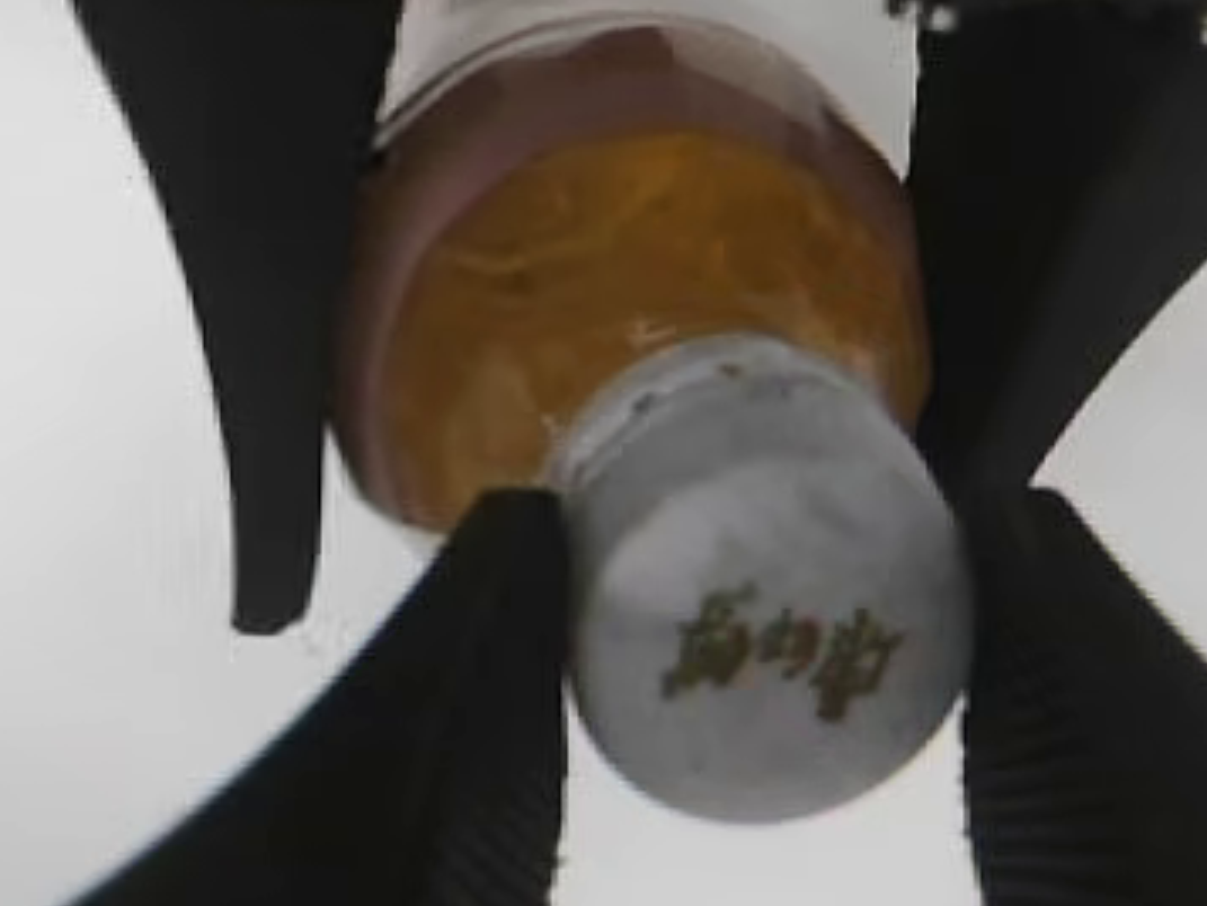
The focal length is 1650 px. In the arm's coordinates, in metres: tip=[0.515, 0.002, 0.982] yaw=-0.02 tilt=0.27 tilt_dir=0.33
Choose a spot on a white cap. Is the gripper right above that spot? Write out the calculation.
White cap: pixel (762, 616)
Spot straight below the gripper: (773, 623)
Error right in the picture ≈ -0.004 m
Error up in the picture ≈ 0.007 m
Picture right, in the arm's axes = (cos(yaw), sin(yaw)) = (cos(-0.02), sin(-0.02)) = (1.000, -0.020)
Picture up, in the arm's axes = (-sin(yaw), cos(yaw)) = (0.020, 1.000)
Move = error right × picture right + error up × picture up = -0.004 × (1.000, -0.020) + 0.007 × (0.020, 1.000) = (-0.004, 0.007) m
Goal = tip + move = (0.515, 0.002) + (-0.004, 0.007) = (0.511, 0.009) m
Distance to move = √((-0.004)² + 0.007²) = 0.008 m
Lined up (within 0.02 m)? 0.008 < 0.02, so yes
